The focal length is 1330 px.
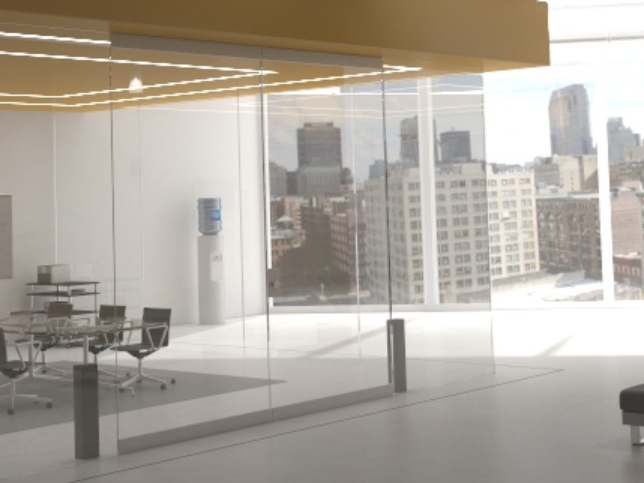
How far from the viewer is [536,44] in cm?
1416

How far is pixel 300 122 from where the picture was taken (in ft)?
39.7

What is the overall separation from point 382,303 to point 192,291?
2.50 m

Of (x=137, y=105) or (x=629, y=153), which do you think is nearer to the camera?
(x=137, y=105)

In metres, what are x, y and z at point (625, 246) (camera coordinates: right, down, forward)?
(4.85, 0.08, 21.35)

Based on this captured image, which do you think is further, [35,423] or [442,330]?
[442,330]

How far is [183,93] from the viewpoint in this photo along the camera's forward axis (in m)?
11.0

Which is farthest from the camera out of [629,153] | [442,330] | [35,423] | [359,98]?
[629,153]

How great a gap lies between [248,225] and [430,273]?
104 inches

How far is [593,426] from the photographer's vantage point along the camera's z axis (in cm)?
1103

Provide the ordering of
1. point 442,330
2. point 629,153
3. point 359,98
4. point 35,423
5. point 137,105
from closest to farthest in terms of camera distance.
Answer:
point 35,423
point 137,105
point 359,98
point 442,330
point 629,153

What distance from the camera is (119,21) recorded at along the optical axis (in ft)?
32.2

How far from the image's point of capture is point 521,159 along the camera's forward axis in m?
21.6

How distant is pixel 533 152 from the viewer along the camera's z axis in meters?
21.6

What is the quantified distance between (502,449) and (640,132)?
1208 cm

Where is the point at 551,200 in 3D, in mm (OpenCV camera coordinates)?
(3715, -671, 21531)

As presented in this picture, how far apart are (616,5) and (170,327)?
10117mm

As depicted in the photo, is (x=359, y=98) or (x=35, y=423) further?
(x=359, y=98)

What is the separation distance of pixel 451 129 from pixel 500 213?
8.08 m

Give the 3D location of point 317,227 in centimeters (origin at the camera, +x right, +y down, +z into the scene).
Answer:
(-4, -14, 1226)

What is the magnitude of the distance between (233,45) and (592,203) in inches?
444

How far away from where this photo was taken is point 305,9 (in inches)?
448

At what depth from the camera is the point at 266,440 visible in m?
10.9
